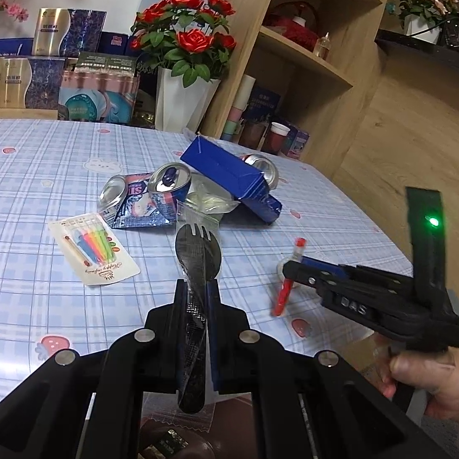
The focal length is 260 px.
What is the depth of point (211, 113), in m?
0.720
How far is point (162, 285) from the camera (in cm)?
26.1
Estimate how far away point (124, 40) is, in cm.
66.7
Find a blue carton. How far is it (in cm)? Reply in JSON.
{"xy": [242, 180], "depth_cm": 30.1}
